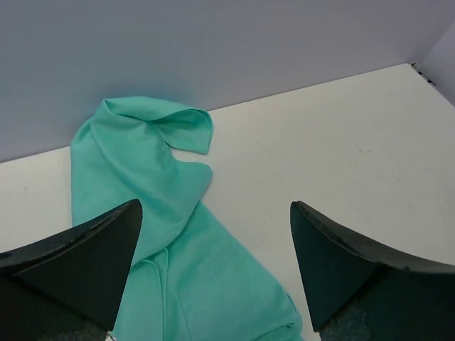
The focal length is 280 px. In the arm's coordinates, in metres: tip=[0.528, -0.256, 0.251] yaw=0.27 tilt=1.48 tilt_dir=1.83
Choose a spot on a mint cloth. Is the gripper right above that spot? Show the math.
Mint cloth: pixel (196, 288)
Where the gripper would land: (202, 289)
Error right in the picture ≈ -0.007 m
Error up in the picture ≈ 0.001 m
Picture right, in the arm's axes = (cos(yaw), sin(yaw)) = (cos(0.27), sin(0.27)) = (0.964, 0.267)
Picture up, in the arm's axes = (-sin(yaw), cos(yaw)) = (-0.267, 0.964)
Move = error right * picture right + error up * picture up = -0.007 * (0.964, 0.267) + 0.001 * (-0.267, 0.964) = (-0.007, -0.001) m
New position = tip + move = (0.528, -0.256) + (-0.007, -0.001) = (0.521, -0.257) m
Distance to move = sqrt((-0.007)^2 + (-0.001)^2) = 0.007 m
Lined up (within 0.02 m)? 0.007 < 0.02, so yes
